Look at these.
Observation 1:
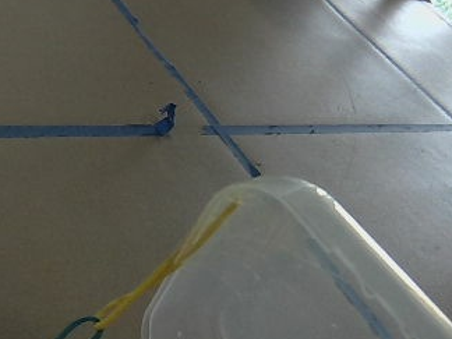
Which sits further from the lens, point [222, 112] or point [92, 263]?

point [222, 112]

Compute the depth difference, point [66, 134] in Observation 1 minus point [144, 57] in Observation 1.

-12.6 cm

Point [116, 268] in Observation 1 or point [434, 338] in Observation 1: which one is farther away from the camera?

point [116, 268] in Observation 1

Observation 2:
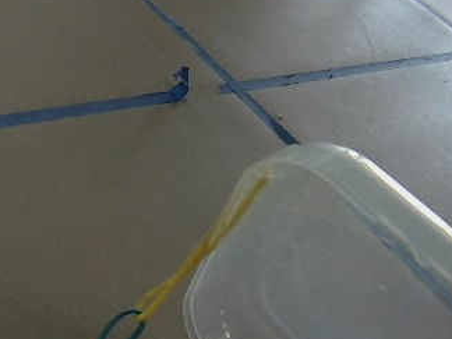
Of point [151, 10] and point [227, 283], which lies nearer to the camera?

point [227, 283]

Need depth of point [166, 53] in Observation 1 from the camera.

53.5 cm

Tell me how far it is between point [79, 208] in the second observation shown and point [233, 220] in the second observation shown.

14.4 cm

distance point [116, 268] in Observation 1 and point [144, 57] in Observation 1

23.3 cm

